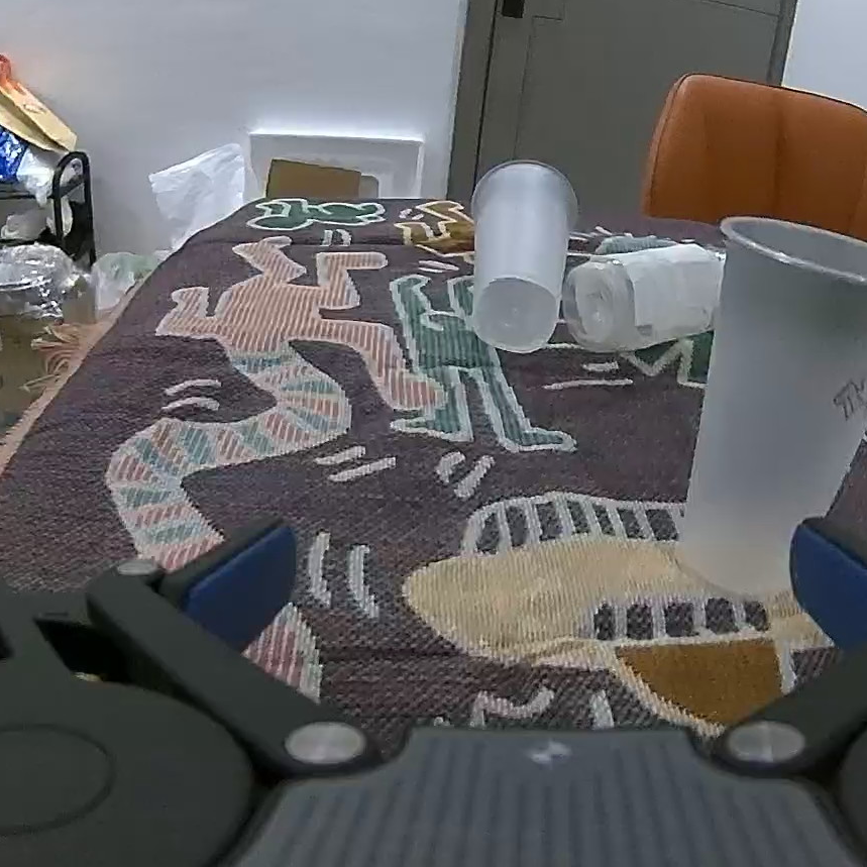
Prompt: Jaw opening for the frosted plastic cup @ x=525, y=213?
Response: 57mm

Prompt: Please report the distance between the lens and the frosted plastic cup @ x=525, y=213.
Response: 509mm

